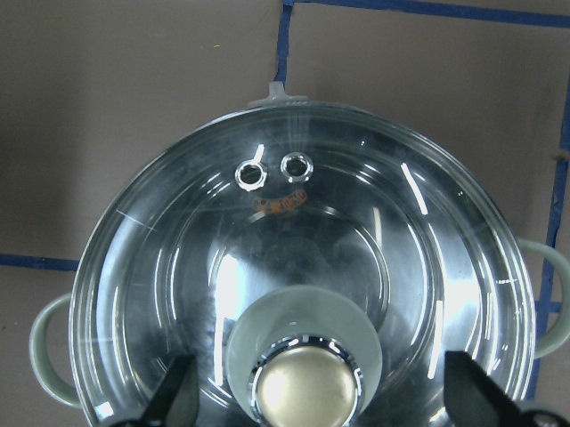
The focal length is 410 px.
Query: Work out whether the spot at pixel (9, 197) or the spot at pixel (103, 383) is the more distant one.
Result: the spot at pixel (9, 197)
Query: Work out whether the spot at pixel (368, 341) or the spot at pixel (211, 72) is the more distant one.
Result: the spot at pixel (211, 72)
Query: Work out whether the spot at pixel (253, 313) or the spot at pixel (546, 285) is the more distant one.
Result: the spot at pixel (546, 285)
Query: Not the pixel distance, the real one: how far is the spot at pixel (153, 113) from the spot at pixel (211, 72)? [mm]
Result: about 58 mm
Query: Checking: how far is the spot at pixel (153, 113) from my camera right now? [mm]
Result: about 339 mm
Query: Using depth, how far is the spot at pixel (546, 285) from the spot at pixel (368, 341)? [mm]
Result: about 250 mm
